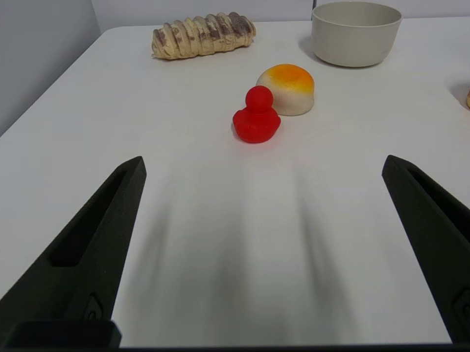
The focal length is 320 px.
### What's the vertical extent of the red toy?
3.9cm

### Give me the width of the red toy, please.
3.6cm

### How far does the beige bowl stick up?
5.9cm

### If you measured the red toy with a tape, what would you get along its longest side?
5.1cm

